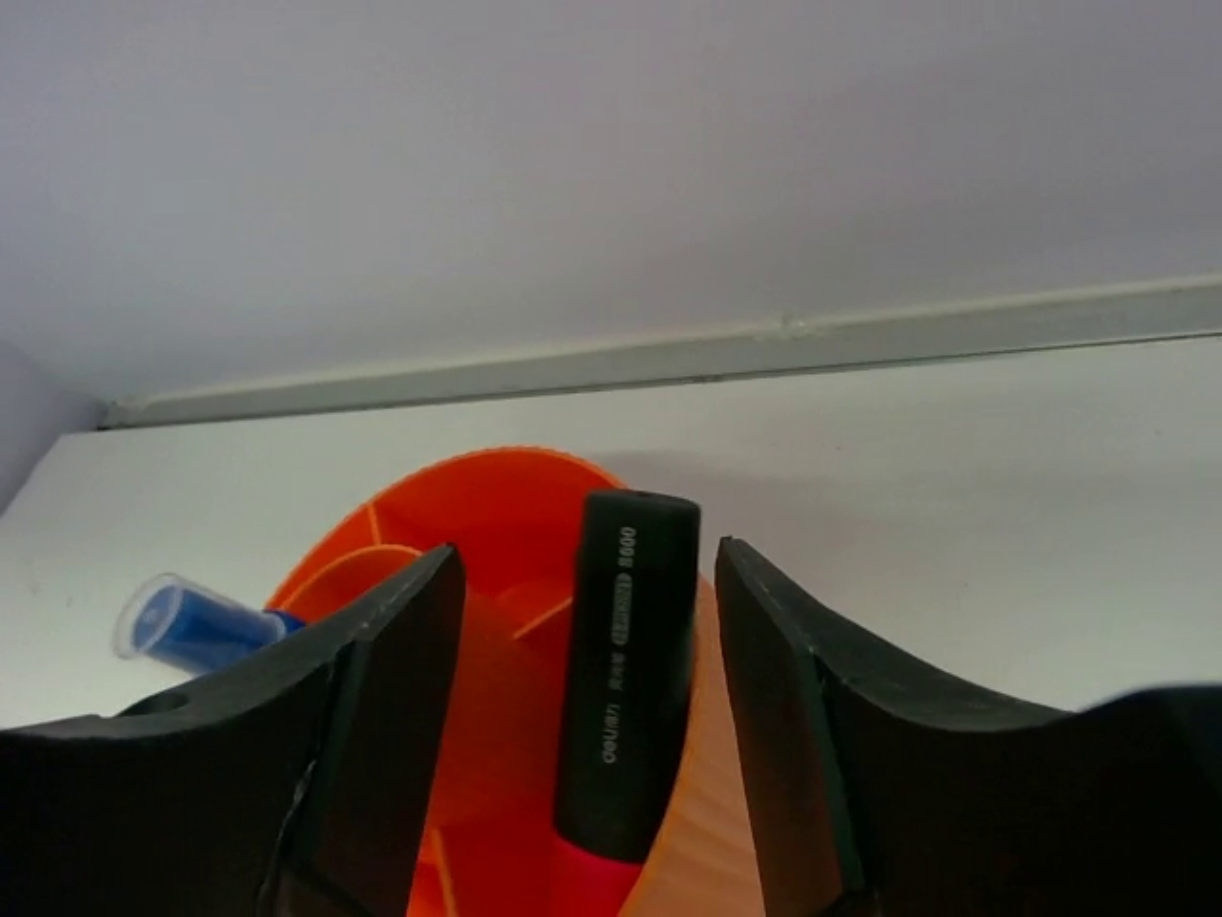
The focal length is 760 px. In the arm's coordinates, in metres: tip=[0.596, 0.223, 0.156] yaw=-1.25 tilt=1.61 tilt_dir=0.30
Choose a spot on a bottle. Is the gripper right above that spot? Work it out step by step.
Bottle: at (188, 619)
Where the gripper would land: (593, 566)
Offset right in the image ≈ -0.068 m
Offset up in the image ≈ -0.013 m
Image right, in the arm's axes = (cos(yaw), sin(yaw)) = (cos(-1.25), sin(-1.25)) = (0.315, -0.949)
Image up, in the arm's axes = (-sin(yaw), cos(yaw)) = (0.949, 0.315)
Move = offset right · image right + offset up · image up = -0.068 · (0.315, -0.949) + (-0.013) · (0.949, 0.315) = (-0.034, 0.060) m
Goal = tip + move = (0.596, 0.223) + (-0.034, 0.060) = (0.562, 0.283) m
Length of the move = √((-0.034)² + 0.060²) = 0.069 m
Lined up (within 0.02 m)? 0.069 ≥ 0.02, so no
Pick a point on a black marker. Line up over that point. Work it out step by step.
Black marker: at (625, 669)
Where the gripper would land: (593, 566)
Offset right in the image ≈ 0.000 m
Offset up in the image ≈ -0.016 m
Image right, in the arm's axes = (cos(yaw), sin(yaw)) = (cos(-1.25), sin(-1.25)) = (0.315, -0.949)
Image up, in the arm's axes = (-sin(yaw), cos(yaw)) = (0.949, 0.315)
Move = offset right · image right + offset up · image up = 0.000 · (0.315, -0.949) + (-0.016) · (0.949, 0.315) = (-0.015, -0.005) m
Goal = tip + move = (0.596, 0.223) + (-0.015, -0.005) = (0.581, 0.218) m
Length of the move = √((-0.015)² + (-0.005)²) = 0.016 m
Lined up already (within 0.02 m)? 0.016 < 0.02, so yes
